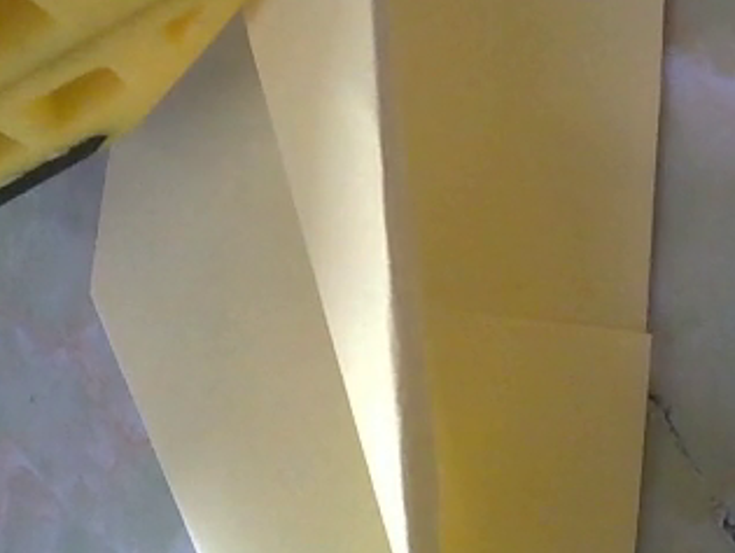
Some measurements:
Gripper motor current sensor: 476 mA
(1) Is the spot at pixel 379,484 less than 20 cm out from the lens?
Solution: yes
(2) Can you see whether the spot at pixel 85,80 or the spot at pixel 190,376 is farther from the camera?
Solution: The spot at pixel 190,376 is more distant.
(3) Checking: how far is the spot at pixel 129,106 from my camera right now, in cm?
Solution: Depth: 10.4 cm.
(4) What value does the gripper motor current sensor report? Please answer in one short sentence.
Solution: The gripper motor current sensor reports 476 mA.
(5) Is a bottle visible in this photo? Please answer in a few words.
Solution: No, there is none.
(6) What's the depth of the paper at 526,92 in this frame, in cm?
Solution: 9.8 cm.
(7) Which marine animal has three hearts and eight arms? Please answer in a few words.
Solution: The octopus.
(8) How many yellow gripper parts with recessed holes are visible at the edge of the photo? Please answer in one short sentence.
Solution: There is one such part visible.
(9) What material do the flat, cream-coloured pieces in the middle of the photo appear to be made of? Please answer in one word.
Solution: Paper
